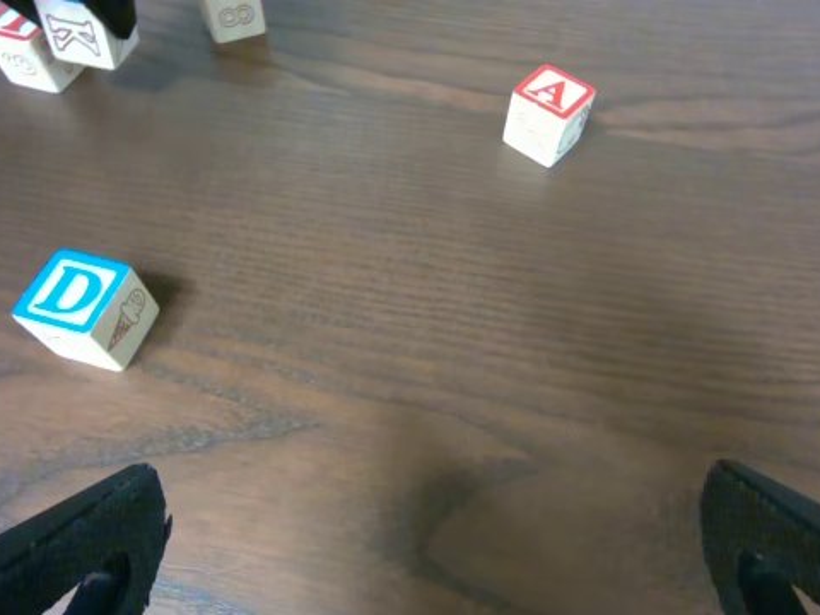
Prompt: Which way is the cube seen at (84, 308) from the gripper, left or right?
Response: Left!

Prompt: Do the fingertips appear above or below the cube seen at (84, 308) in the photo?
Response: In the photo, the fingertips are below the cube seen at (84, 308).

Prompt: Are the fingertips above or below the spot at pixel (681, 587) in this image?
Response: In the image, the fingertips are above the spot at pixel (681, 587).

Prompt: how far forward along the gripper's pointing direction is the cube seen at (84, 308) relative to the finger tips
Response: Around 0.099 m forward.

